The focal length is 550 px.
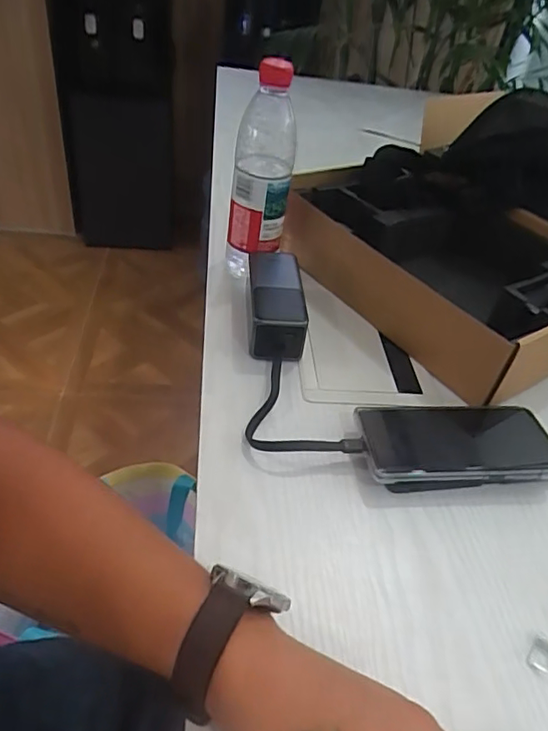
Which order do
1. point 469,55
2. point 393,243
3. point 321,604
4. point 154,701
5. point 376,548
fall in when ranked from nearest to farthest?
point 321,604, point 376,548, point 154,701, point 393,243, point 469,55

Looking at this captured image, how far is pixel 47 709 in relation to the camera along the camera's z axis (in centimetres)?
42.6

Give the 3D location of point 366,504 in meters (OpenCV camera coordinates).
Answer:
(0.072, 0.108, 0.424)

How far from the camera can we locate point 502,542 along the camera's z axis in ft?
1.366

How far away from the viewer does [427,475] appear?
427 millimetres

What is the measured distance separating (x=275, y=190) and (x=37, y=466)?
359 millimetres

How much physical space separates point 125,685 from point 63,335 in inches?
46.72

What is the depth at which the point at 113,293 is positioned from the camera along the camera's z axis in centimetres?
166.6

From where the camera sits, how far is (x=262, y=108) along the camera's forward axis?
54.6 centimetres

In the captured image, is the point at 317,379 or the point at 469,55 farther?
the point at 469,55

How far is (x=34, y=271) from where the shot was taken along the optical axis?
5.537 ft

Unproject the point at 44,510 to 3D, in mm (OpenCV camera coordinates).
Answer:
(-127, 81, 304)

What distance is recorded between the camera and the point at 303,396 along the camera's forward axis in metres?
0.503

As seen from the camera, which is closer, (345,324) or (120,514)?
(120,514)

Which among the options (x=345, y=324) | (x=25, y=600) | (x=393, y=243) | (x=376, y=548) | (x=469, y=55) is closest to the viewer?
(x=25, y=600)

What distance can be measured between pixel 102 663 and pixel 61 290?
132.9cm

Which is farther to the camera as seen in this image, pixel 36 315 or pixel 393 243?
pixel 36 315

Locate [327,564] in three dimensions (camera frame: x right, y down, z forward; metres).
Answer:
(0.038, 0.140, 0.385)

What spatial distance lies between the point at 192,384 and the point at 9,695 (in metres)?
1.001

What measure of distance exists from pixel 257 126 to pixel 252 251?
0.126 metres

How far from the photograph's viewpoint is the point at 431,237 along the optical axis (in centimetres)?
68.8

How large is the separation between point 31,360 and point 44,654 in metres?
1.143

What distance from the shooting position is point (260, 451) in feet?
1.439
